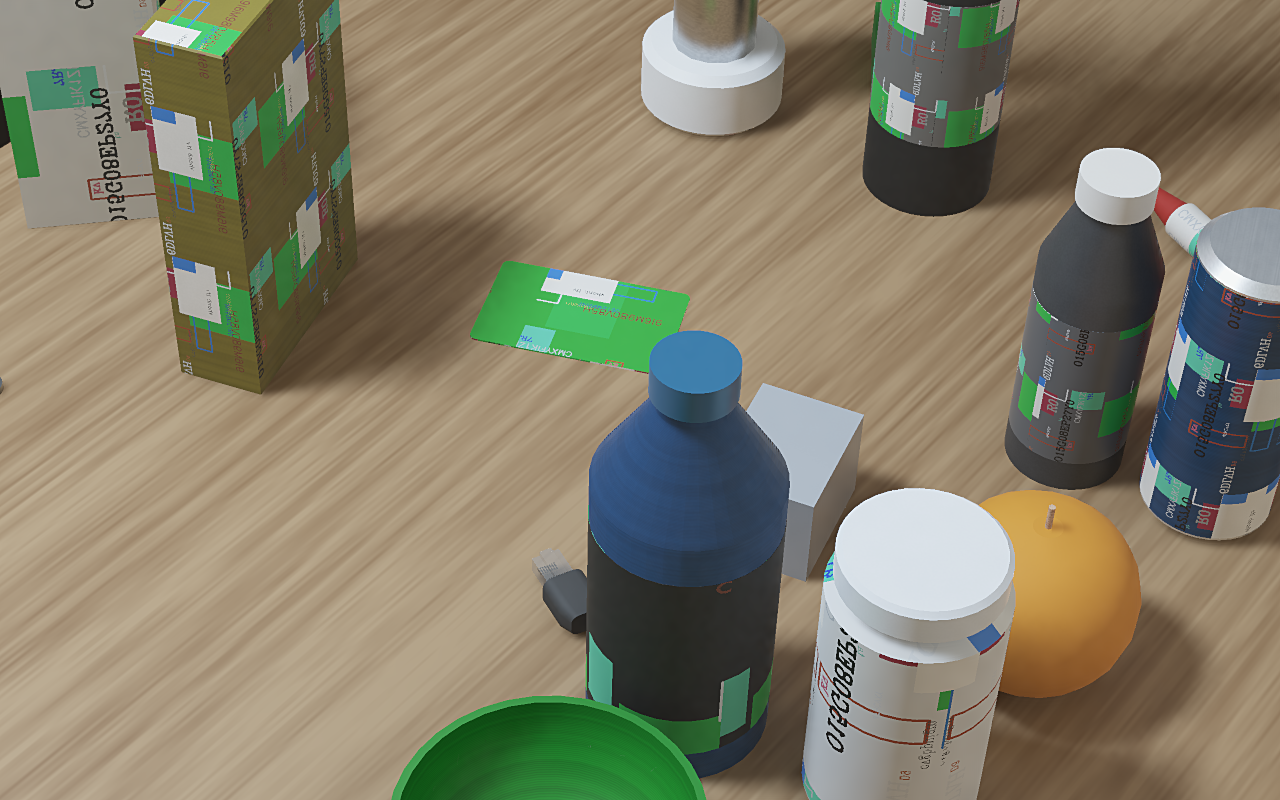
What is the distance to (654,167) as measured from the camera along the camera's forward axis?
1.122 metres

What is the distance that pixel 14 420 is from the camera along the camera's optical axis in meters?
0.989

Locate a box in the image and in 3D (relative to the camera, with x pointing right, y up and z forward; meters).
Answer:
[248, 175], at (-0.153, 0.087, 0.934)

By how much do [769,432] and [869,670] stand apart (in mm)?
175

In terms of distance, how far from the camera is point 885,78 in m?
1.067

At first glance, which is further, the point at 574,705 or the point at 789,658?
the point at 789,658

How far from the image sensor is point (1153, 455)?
0.950m

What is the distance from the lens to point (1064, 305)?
3.000 ft

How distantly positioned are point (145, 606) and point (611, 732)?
7.89 inches

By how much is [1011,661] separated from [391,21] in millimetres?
516

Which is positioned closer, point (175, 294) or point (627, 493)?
point (627, 493)

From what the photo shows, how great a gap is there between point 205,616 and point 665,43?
0.379 m

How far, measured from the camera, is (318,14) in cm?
95.7

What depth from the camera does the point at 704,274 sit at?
1.067m

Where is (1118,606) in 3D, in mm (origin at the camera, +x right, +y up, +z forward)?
(171, -74, 857)

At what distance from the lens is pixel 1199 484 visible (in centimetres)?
93.4

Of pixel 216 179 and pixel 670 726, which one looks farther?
pixel 216 179

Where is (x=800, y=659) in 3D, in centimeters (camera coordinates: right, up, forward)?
(6.1, -9.8, 90.7)
